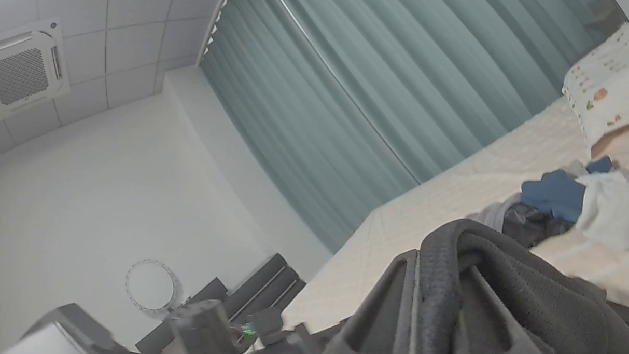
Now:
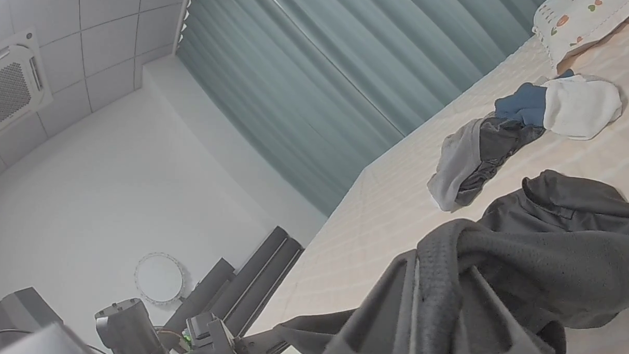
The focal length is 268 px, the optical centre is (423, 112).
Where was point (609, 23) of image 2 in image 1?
out of view
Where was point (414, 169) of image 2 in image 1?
[425, 231]
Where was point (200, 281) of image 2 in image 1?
[192, 296]
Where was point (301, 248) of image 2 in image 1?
[300, 280]
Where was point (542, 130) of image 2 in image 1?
[571, 225]
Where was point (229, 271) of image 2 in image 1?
[222, 292]
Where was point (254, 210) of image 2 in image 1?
[256, 233]
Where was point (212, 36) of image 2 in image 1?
[236, 54]
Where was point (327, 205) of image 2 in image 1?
[332, 241]
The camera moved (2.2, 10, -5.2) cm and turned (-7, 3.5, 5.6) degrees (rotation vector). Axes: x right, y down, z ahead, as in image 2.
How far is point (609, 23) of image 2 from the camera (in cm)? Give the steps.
Same point in image 1: out of view, so can't triangulate
Depth by eye ≈ 63.0 cm
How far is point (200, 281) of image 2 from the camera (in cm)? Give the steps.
Same point in image 1: (192, 296)
Lens distortion: too large to triangulate
Depth by eye ≈ 175.2 cm
